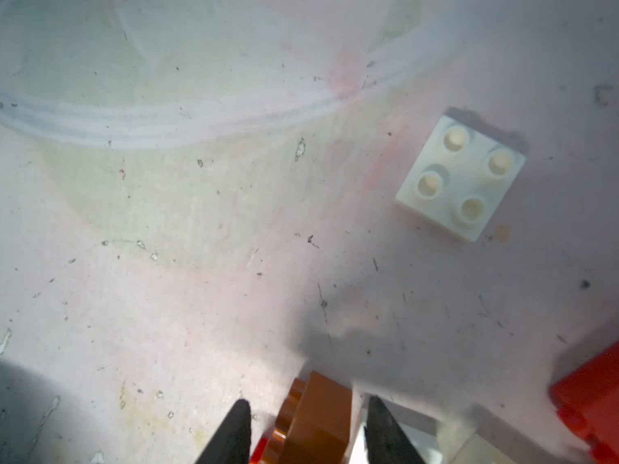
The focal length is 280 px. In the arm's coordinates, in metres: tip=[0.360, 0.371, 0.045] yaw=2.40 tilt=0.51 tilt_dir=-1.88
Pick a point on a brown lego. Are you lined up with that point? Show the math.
Brown lego: at (310, 440)
Spot straight below the gripper: (300, 411)
Error right in the image ≈ 0.004 m
Error up in the image ≈ -0.007 m
Image right, in the arm's axes = (cos(yaw), sin(yaw)) = (cos(2.40), sin(2.40)) = (-0.737, 0.675)
Image up, in the arm's axes = (-sin(yaw), cos(yaw)) = (-0.675, -0.737)
Move = error right * image right + error up * image up = 0.004 * (-0.737, 0.675) + (-0.007) * (-0.675, -0.737) = (0.002, 0.008) m
New position = tip + move = (0.360, 0.371) + (0.002, 0.008) = (0.362, 0.379) m
Length of the move = sqrt(0.002^2 + 0.008^2) = 0.008 m
Lined up (within 0.02 m)? 0.008 < 0.02, so yes
